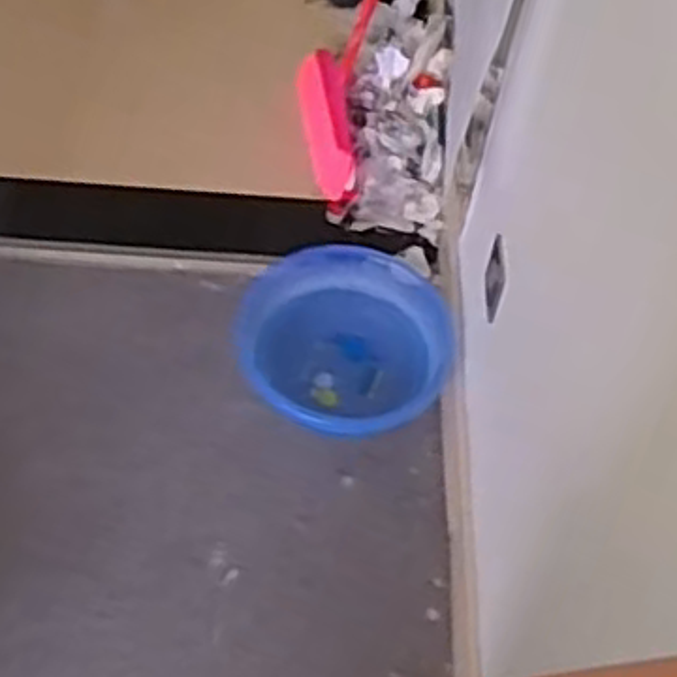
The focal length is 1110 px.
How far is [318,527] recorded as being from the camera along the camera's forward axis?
157.9cm

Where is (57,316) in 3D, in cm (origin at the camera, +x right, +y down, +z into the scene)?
(-44.4, -3.4, 176.4)

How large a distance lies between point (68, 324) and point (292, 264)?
0.369 metres

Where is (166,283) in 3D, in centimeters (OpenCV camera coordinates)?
(-27.8, -8.9, 180.3)

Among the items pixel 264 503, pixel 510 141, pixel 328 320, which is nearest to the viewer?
pixel 510 141

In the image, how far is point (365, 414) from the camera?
1.668 m

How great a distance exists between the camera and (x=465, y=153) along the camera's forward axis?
1758mm

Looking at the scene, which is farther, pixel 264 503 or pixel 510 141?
pixel 264 503

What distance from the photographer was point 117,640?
1.450 meters

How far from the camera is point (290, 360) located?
1730mm

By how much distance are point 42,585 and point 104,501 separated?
0.151 m

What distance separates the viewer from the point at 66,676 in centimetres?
142.8

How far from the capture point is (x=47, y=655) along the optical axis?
4.682 ft

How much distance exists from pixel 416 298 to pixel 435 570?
443 mm

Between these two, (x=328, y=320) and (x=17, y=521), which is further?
(x=328, y=320)

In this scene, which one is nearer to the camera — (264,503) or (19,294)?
(264,503)

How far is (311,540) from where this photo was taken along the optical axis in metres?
1.568

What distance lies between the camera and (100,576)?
1.457 m

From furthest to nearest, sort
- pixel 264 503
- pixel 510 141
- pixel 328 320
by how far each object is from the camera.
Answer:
1. pixel 328 320
2. pixel 264 503
3. pixel 510 141

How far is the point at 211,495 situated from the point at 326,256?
1.351 ft

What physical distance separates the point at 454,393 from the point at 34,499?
0.610m

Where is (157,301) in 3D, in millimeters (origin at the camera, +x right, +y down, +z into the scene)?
(-291, -59, 1788)

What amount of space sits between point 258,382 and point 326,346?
123 mm
